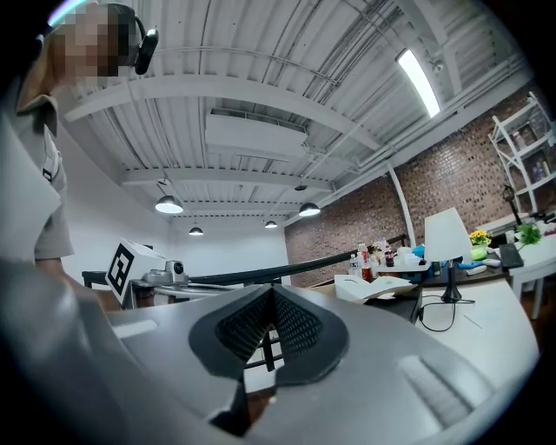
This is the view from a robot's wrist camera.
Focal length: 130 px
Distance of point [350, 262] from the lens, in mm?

Roughly 1012 mm.

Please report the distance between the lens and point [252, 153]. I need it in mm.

Its depth is about 2027 mm.

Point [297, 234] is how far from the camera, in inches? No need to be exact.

235 in from the camera.

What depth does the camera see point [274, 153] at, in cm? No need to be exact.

That's 210 cm.

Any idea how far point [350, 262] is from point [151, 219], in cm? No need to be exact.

I'd say 533 cm.

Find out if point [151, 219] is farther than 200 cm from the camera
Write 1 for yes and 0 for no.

1

